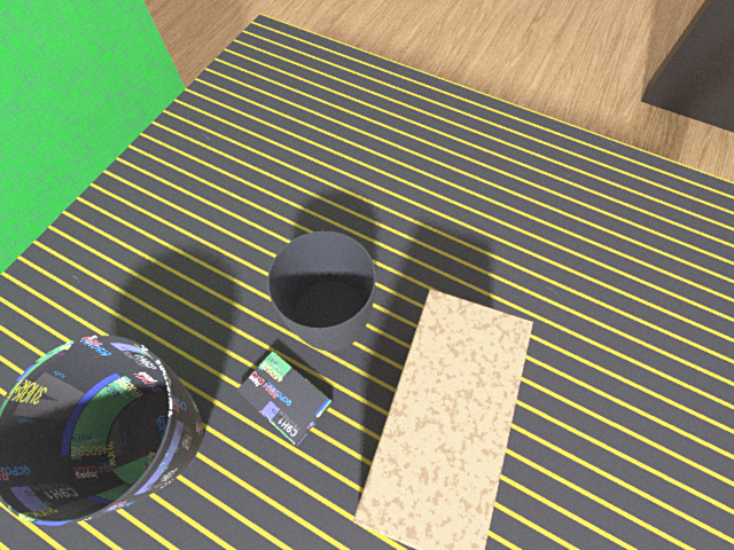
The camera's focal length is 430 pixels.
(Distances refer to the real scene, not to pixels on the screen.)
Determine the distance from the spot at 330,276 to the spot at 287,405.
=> 11.0 cm
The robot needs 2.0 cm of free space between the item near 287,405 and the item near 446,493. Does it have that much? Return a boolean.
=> True
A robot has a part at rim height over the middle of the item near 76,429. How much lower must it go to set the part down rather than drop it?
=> 8.8 cm
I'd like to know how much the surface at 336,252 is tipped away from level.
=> 86 deg
